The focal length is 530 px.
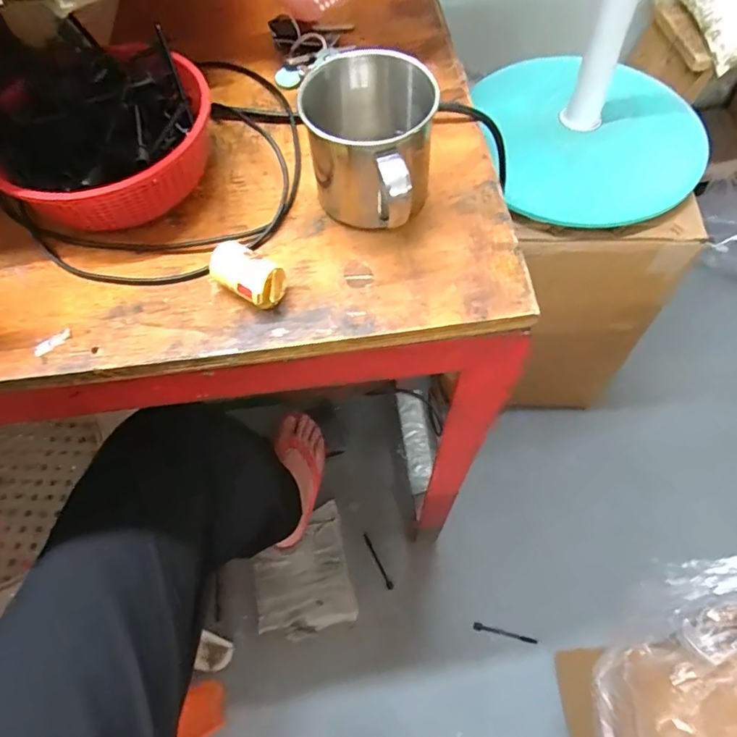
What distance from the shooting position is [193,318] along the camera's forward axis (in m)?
0.301

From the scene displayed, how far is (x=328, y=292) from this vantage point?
30.5cm

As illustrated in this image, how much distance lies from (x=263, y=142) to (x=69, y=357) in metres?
0.192

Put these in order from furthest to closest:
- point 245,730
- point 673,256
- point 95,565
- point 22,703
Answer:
point 245,730 → point 673,256 → point 95,565 → point 22,703

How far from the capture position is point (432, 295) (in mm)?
301

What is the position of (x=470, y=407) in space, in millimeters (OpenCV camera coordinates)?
(77, 29, 404)

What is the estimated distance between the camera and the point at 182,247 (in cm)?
32.3

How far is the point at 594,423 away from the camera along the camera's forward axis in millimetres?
1027

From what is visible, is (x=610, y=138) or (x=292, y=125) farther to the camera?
(x=610, y=138)

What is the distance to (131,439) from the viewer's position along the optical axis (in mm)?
532

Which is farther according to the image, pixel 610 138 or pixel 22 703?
pixel 610 138

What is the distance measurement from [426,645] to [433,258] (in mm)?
763

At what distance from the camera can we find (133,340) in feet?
0.969

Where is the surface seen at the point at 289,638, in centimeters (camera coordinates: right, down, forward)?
(-13.2, 45.4, 89.4)

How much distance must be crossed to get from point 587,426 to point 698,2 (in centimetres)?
81.7

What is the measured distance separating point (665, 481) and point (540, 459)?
21.4cm

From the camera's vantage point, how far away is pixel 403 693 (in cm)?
84.1

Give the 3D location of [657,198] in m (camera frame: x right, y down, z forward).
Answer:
(0.373, -0.219, 0.686)

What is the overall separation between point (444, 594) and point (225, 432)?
60.6 centimetres

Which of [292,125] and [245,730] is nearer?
[292,125]

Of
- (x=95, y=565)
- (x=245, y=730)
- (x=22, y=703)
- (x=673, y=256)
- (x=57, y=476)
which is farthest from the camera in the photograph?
(x=245, y=730)

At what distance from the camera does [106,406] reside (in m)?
0.327

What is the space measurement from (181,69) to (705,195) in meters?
1.371
